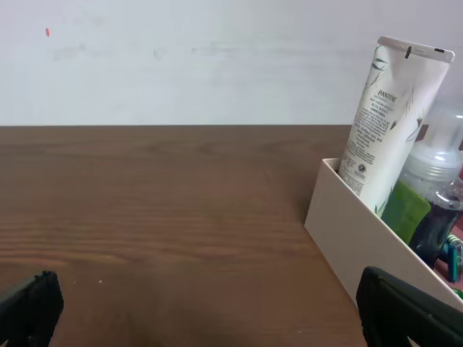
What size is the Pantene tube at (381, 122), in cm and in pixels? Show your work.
Actual size: about 12.7 cm
Edges: (351, 188), (418, 45)
Apparent size = sqrt((418 - 351)^2 + (188 - 45)^2) = 158 px
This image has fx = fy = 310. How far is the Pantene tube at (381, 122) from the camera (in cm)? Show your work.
Depth = focal length * actual size / apparent size = 310 * 12.7 / 158 = 24.9 cm
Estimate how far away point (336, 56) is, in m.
0.568
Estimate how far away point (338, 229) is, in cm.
30.4
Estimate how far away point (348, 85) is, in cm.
60.0
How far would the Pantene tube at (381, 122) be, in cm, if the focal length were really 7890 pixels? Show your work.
Depth = focal length * actual size / apparent size = 7890 * 12.7 / 158 = 634.2 cm
